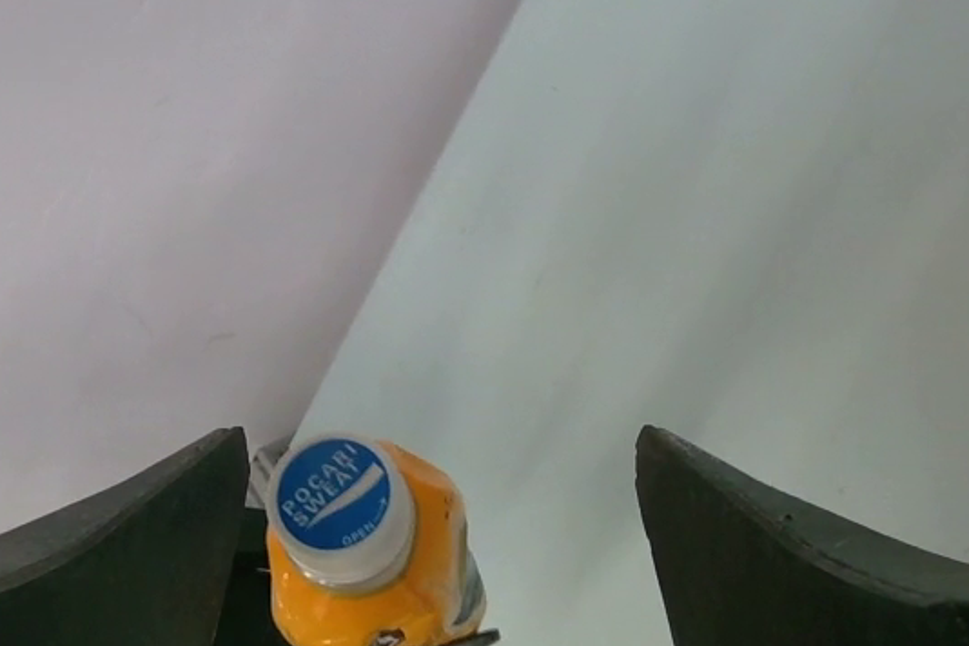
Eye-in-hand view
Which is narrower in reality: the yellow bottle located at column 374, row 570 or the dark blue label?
the dark blue label
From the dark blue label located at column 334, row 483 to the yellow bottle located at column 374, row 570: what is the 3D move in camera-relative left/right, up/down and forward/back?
right by 0.3 inches; down by 0.8 inches; forward by 0.2 inches
